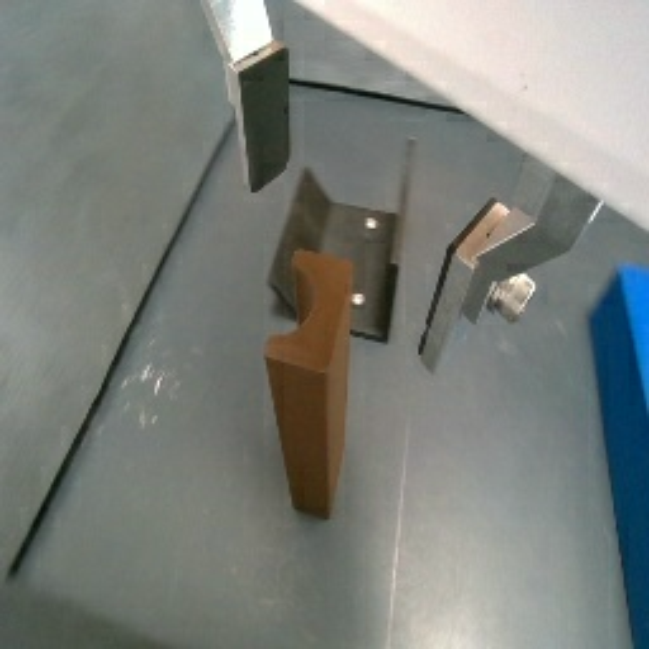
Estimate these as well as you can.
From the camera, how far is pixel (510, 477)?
About 293 millimeters.
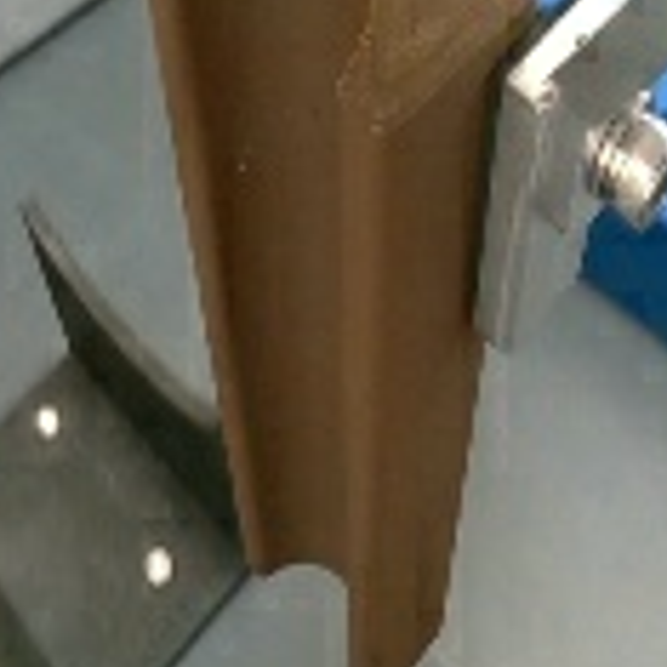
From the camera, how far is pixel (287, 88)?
About 137 millimeters.
